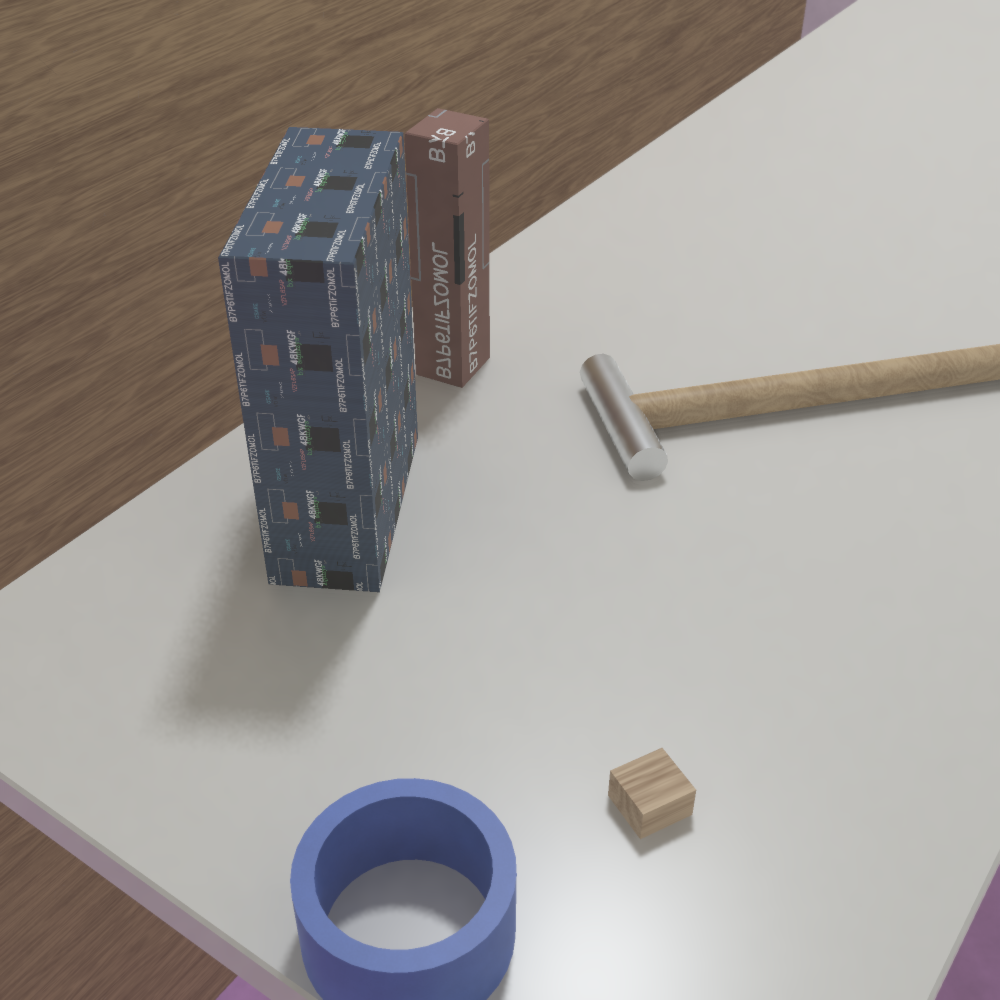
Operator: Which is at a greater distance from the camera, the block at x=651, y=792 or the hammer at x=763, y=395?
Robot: The hammer
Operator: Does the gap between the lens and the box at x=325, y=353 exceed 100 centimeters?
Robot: No
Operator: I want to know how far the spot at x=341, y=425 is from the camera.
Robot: About 67.4 centimeters
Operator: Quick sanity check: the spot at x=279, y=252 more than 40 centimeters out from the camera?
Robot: Yes
